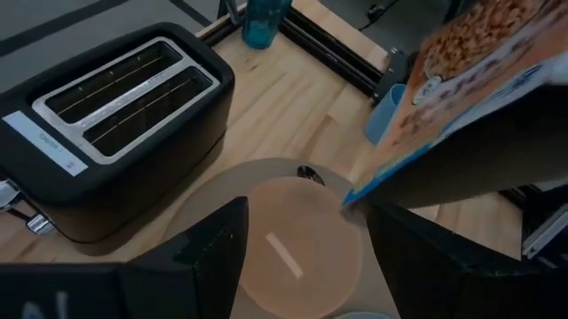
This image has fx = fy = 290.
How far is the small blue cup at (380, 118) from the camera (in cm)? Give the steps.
Actual span: about 11.5 cm
Edge pixels: (369, 140), (400, 84)
Apparent span = sqrt((400 - 369)^2 + (140 - 84)^2) = 64 px
Distance = focal length * actual span / apparent span = 290 * 11.5 / 64 = 52.1 cm
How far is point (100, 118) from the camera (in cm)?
25.3
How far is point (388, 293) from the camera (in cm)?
43.0
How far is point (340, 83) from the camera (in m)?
0.61
